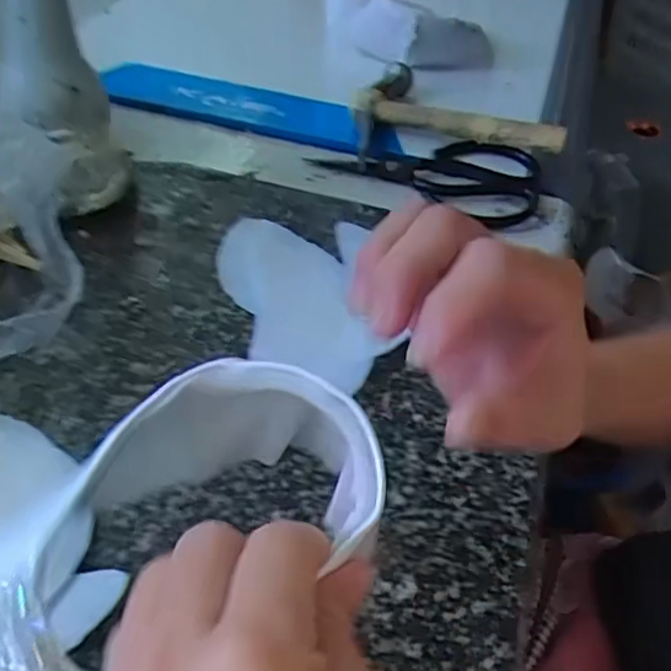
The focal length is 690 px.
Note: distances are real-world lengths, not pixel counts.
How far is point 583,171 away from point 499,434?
0.855 m

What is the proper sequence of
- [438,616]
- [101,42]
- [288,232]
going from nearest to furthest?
[438,616], [288,232], [101,42]

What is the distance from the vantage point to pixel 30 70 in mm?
421

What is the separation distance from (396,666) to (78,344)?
250 millimetres

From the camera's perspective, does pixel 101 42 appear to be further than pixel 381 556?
Yes

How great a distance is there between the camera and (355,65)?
2.325 ft

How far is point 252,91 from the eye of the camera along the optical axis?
2.068 feet

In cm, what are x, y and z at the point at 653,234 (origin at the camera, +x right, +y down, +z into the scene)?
(48.5, -15.5, 105.0)

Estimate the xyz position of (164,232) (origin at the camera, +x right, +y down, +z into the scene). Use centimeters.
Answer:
(-11.9, -7.1, 47.7)

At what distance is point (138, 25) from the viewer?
0.890 m

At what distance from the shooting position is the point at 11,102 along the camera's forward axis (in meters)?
0.426

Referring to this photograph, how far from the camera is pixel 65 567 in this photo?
12.04 inches

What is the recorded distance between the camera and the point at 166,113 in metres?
0.614

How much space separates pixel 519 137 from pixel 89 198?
0.331m

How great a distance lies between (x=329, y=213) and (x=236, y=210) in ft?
0.223

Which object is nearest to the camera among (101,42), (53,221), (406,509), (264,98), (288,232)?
(406,509)

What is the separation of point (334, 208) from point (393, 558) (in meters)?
0.266

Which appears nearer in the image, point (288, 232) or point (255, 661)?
point (255, 661)

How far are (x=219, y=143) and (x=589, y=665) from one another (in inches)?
18.62

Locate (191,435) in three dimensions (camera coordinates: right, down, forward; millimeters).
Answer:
(-49, 34, 232)

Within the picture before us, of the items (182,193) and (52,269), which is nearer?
(52,269)

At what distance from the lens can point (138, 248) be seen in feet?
1.514

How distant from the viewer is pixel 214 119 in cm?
60.7
